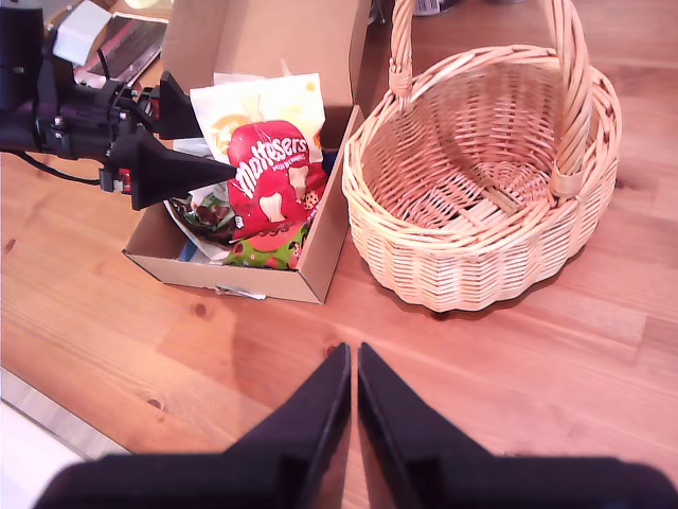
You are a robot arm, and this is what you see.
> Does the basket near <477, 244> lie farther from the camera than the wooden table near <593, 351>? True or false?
false
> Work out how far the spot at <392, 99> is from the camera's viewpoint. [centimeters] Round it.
Around 41 cm.
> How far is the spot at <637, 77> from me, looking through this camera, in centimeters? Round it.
Its depth is about 50 cm.
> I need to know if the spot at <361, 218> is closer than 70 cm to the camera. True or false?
true
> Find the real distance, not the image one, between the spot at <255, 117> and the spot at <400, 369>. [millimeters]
About 278 mm, straight-line.
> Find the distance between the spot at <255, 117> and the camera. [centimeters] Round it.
Around 47 cm.
